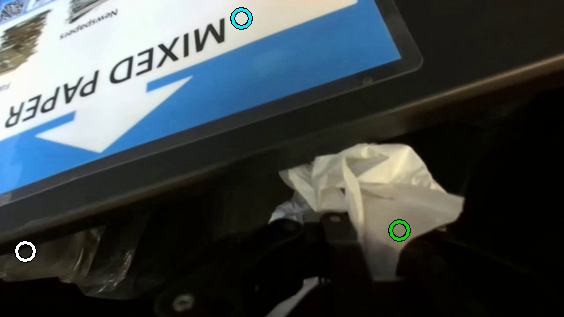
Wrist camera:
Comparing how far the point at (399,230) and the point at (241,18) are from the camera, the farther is the point at (241,18).
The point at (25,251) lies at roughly 9.6 inches from the camera.
